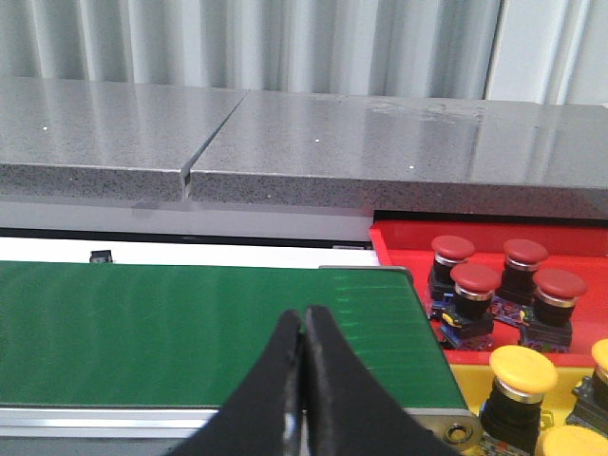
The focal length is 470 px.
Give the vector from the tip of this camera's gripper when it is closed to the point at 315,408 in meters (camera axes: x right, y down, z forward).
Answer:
(0.000, 0.002, -0.034)

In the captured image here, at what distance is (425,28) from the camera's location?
102.3 centimetres

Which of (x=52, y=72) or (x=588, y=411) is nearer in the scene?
(x=588, y=411)

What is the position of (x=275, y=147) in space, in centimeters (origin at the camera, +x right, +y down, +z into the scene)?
(-3.4, -9.3, 62.5)

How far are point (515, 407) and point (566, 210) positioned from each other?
0.338 m

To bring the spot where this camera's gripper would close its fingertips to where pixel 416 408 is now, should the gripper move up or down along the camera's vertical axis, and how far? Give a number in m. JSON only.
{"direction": "down", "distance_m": 0.071}

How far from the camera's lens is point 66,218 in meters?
0.562

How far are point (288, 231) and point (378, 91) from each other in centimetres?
64.1

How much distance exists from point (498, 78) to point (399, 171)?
66.1 centimetres

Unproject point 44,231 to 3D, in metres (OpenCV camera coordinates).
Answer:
(-0.311, 0.017, 0.571)

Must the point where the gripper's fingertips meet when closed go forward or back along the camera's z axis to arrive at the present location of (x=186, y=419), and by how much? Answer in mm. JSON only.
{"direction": "forward", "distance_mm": 133}

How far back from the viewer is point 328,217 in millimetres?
557

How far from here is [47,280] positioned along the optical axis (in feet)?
1.158

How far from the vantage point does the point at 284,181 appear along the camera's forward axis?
1.730ft

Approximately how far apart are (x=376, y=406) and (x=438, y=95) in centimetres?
112.5

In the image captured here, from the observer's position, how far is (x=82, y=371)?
0.270 m

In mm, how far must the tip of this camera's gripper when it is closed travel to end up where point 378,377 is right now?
175

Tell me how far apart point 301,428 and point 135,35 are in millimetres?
1122

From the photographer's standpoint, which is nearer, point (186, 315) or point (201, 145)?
point (186, 315)

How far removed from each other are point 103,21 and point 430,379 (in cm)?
107.4

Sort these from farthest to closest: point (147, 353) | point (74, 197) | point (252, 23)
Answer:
point (252, 23) → point (74, 197) → point (147, 353)

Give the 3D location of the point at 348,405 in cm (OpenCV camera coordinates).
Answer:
(0.7, 2.9, 7.2)

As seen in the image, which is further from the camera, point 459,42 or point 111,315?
point 459,42

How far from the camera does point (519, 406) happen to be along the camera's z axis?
274 mm

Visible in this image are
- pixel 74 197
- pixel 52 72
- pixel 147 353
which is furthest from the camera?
pixel 52 72

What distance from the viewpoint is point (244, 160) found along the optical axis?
0.569 m

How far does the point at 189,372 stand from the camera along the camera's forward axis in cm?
27.3
